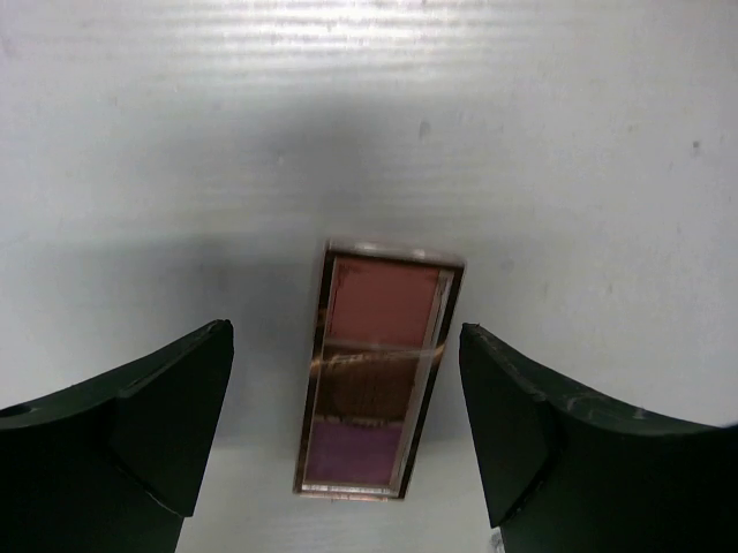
From the lens, the pink palette at pixel x=374, y=368 is about 16.1 cm away.
Looking at the spot at x=143, y=350 and the spot at x=639, y=468, the one further back is the spot at x=143, y=350.
Seen from the camera, the spot at x=529, y=429 lies at a depth of 8.6 cm.
The z-distance from the camera to the spot at x=355, y=461 is 17.8 cm.
